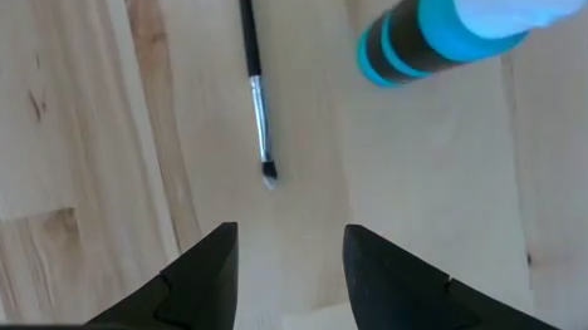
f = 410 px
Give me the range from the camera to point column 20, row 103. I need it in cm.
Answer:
Approx. 17.8 centimetres.
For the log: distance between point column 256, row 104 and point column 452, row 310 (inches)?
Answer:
Approx. 5.9 inches.
